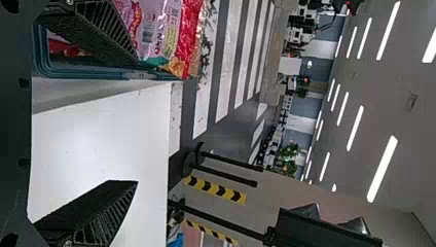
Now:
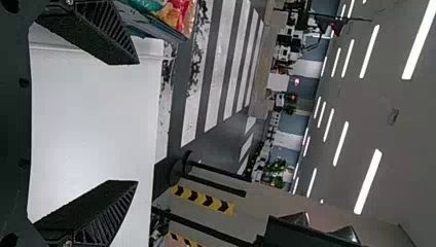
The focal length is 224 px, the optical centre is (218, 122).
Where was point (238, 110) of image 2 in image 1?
[248, 98]
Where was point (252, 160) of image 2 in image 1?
[264, 144]
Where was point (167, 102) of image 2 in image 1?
[177, 97]
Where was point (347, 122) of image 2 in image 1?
[361, 107]
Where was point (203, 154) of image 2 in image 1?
[215, 144]
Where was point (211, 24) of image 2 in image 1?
[219, 13]
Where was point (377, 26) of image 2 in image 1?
[398, 3]
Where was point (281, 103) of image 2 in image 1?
[293, 86]
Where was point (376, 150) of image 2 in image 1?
[392, 137]
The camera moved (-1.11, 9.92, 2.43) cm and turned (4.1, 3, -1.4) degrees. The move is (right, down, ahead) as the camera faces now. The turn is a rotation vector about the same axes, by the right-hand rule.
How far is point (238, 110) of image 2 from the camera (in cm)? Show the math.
In image 1: (248, 98)
Lens distortion: small
Corrected for the turn = (248, 98) rotated by (-4.1, -3, 1.4) degrees = (236, 115)
Disparity in y = 115 - 110 = 5 px, too small to triangulate
Estimated depth ≈ 532.3 cm
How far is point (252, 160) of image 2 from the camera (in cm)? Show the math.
In image 1: (264, 144)
Lens distortion: small
Corrected for the turn = (264, 144) rotated by (-4.1, -3, 1.4) degrees = (252, 161)
Disparity in y = 161 - 160 = 1 px, too small to triangulate
Estimated depth ≈ 1000.3 cm
